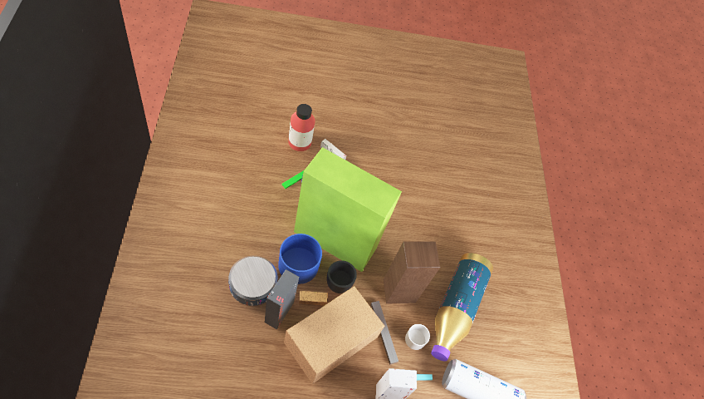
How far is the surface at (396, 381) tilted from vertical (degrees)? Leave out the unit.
90

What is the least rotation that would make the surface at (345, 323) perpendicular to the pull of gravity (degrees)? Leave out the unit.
0

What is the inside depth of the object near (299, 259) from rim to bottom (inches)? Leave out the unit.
2.1

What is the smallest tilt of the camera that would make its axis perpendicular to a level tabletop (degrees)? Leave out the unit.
33

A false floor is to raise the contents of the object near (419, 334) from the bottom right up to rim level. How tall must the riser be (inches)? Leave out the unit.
1.0

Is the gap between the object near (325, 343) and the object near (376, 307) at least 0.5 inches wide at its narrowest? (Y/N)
N

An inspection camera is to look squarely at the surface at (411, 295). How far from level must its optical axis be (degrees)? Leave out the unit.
0

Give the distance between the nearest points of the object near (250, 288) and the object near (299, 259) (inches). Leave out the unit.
0.4

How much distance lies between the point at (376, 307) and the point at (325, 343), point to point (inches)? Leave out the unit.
5.6

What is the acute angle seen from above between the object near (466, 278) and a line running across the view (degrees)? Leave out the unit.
64

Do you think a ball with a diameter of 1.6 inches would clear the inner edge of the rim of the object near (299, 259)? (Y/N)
Y

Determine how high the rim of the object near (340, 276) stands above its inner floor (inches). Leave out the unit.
1.2

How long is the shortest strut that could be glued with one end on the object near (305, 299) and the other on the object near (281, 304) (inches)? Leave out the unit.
0.4

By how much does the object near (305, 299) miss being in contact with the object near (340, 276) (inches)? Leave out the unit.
0.5

